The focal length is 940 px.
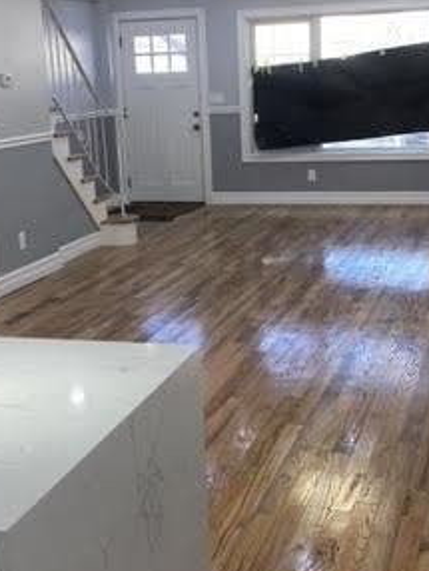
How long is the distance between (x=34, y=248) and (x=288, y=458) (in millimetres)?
4062

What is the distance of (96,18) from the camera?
10009mm

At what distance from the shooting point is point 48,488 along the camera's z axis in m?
1.48

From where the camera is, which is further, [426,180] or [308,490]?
[426,180]

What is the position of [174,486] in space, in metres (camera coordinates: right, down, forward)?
(-0.08, 0.42, 1.99)

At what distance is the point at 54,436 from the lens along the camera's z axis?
1.67m

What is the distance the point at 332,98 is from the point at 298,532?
718 cm

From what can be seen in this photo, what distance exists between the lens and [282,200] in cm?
1010

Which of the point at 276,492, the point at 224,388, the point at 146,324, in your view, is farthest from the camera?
the point at 146,324

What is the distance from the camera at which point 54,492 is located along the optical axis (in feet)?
4.87

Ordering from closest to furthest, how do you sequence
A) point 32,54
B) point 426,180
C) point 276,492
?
point 276,492
point 32,54
point 426,180

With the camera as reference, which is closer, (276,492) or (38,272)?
(276,492)

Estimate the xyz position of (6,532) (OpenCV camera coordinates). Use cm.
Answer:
(-29, 35, 135)

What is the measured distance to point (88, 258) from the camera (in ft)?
25.7

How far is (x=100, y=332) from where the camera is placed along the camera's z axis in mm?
5556

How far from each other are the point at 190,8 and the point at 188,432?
8468mm

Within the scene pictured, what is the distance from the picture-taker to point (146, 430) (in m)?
1.84

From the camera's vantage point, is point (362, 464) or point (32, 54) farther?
point (32, 54)

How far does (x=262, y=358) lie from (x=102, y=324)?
124 centimetres

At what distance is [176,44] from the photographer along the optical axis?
1005 centimetres

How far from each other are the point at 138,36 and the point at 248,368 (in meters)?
6.25

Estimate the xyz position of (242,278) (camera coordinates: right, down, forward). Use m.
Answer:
(0.20, -0.05, 6.78)

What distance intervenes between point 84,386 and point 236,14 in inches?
331
